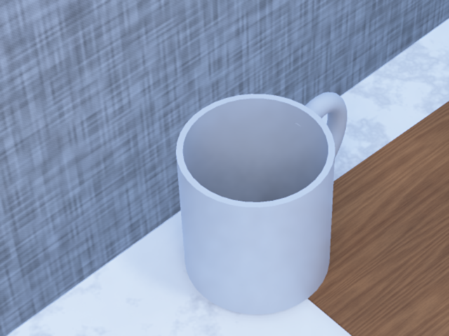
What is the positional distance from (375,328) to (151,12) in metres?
0.34

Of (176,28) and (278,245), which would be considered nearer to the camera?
(278,245)

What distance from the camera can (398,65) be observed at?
0.72m

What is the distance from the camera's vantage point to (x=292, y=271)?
22.87 inches

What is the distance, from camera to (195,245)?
583 mm

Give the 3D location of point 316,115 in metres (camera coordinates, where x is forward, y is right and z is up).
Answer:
(0.580, 0.043, 0.024)

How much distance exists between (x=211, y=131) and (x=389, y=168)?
0.12 m

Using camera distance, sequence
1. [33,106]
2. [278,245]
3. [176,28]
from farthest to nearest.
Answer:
1. [176,28]
2. [33,106]
3. [278,245]

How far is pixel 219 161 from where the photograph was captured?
613mm

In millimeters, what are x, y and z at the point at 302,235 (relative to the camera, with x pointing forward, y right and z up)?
(566, 35, -31)

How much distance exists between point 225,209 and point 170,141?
399 mm

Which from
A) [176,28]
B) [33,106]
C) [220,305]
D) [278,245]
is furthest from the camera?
[176,28]

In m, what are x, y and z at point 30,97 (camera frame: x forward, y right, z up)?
(0.804, -0.124, 0.045)

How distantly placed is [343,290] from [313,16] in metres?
0.43

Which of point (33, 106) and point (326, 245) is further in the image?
point (33, 106)

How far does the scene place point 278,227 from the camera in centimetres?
55.4

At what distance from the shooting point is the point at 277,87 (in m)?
1.01

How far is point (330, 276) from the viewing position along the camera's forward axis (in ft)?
2.01

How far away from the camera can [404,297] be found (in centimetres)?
60.2

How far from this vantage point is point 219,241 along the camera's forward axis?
1.856 feet

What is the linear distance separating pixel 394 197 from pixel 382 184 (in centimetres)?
1.1

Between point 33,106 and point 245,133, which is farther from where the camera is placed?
point 33,106

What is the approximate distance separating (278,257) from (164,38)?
1.101 feet
